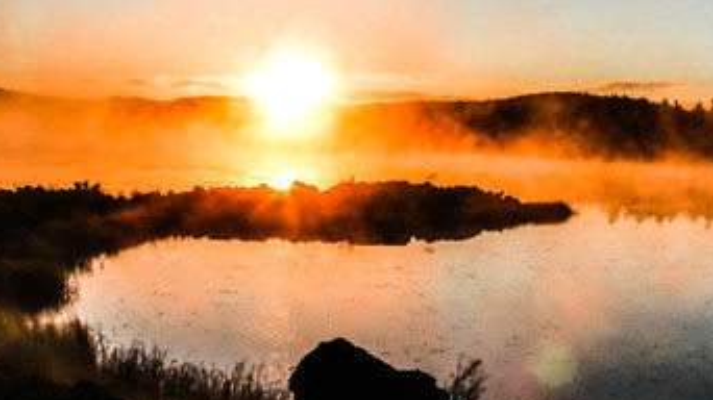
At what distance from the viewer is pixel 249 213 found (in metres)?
44.6

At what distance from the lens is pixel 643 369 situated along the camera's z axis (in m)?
18.3

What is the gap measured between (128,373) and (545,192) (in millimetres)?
56146

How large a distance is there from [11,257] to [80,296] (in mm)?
4713

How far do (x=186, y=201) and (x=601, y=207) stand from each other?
30.4m

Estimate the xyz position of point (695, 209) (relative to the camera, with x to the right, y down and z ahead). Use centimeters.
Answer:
(2454, 64, 5766)

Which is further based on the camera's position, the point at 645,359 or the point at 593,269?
the point at 593,269

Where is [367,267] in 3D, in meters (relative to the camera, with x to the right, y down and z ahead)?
(0.47, 2.69, 32.45)

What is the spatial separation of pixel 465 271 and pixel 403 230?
41.3 feet

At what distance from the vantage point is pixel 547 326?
73.1 feet

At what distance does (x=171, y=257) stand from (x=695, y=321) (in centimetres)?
2083

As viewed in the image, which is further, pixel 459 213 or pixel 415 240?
pixel 459 213

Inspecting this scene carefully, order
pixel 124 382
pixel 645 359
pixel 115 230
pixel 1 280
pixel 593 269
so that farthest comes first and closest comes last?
pixel 115 230 > pixel 593 269 > pixel 1 280 > pixel 645 359 > pixel 124 382

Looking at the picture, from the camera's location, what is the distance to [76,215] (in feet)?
129

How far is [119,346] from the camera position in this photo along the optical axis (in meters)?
18.6

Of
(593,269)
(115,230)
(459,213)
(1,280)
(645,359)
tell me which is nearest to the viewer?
(645,359)

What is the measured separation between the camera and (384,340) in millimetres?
20805

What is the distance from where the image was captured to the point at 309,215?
44.9m

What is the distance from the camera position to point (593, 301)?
85.4 ft

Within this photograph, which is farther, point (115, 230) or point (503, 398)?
point (115, 230)

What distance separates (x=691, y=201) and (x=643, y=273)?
36.6 m

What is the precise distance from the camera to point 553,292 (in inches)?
1078

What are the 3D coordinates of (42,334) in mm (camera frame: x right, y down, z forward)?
(-6853, 2961, 18458)
